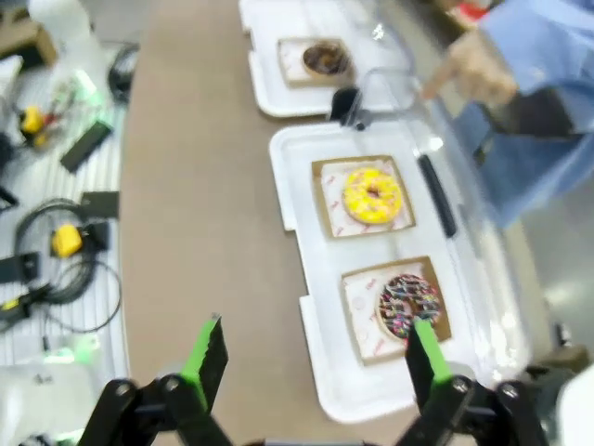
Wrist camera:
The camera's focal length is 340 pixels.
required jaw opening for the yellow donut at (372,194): 9 centimeters.
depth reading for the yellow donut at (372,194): 50 centimeters.
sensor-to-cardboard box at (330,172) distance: 53 centimeters.
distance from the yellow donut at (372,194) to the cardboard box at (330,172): 8 centimeters.
